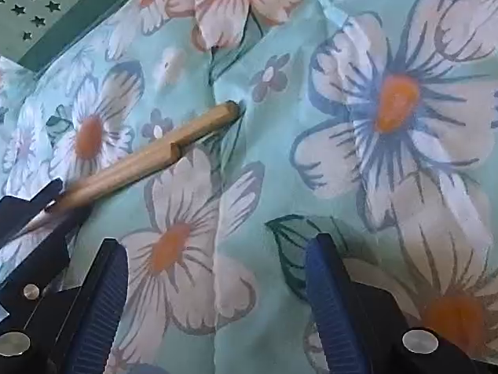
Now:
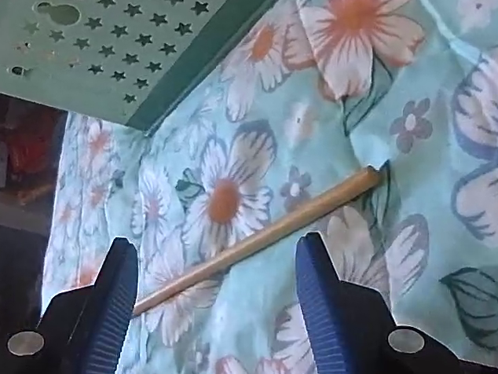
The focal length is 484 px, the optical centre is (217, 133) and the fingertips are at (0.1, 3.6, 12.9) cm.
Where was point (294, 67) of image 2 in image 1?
[173, 15]
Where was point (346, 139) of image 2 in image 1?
[209, 88]
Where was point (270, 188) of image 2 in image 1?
[132, 128]
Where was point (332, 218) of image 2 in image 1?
[182, 160]
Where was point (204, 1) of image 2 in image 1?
out of view
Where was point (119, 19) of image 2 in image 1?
out of view
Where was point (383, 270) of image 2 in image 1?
[215, 211]
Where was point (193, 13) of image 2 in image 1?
out of view
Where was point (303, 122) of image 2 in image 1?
[171, 67]
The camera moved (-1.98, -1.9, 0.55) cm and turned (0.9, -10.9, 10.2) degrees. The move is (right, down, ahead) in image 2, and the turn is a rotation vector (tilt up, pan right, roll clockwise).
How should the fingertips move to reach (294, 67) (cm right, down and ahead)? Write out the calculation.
Same point in image 1: (173, 15)
Lens distortion: small
Corrected for the turn = (173, 15) rotated by (-0.9, 10.9, -10.2) degrees = (245, 25)
Shift in x = 245 - 294 = -49 px
Pixels from centre = 245 - 217 = 28 px
Depth = (focal length × move right - pixels from centre × move ahead) / shift = (484 × (-1.98) - 28 × 0.55) / (-49) = (-958.32 - 15.4) / (-49) = -973.72 / (-49) = 19.9 cm
Right of the camera = (x - centre x) × depth / focal length = (294 - 217) × 19.9 / 484 = 3.2 cm
Down from the camera = (y - centre y) × depth / focal length = (67 - 133) × 19.9 / 484 = -2.7 cm
From the fingertips = (right, down, depth) - fingertips = (3.2, -2.7, 19.9) - (0.1, 3.6, 12.9) = (3.1, -6.3, 7.0) cm
Between the fingers? no
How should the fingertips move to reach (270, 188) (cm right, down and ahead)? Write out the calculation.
Same point in image 1: (132, 128)
Lens distortion: small
Corrected for the turn = (132, 128) rotated by (-0.9, 10.9, -10.2) degrees = (226, 142)
Shift in y = 142 - 188 = -46 px
Pixels from centre = 142 - 133 = 9 px
Depth = (focal length × move down - pixels from centre × move ahead) / shift = (484 × (-1.9) - 9 × 0.55) / (-46) = (-919.6 - 4.95) / (-46) = -924.55 / (-46) = 20.1 cm
Right of the camera = (x - centre x) × depth / focal length = (270 - 217) × 20.1 / 484 = 2.2 cm
Down from the camera = (y - centre y) × depth / focal length = (188 - 133) × 20.1 / 484 = 2.3 cm
From the fingertips = (right, down, depth) - fingertips = (2.2, 2.3, 20.1) - (0.1, 3.6, 12.9) = (2.1, -1.3, 7.2) cm
Between the fingers? no
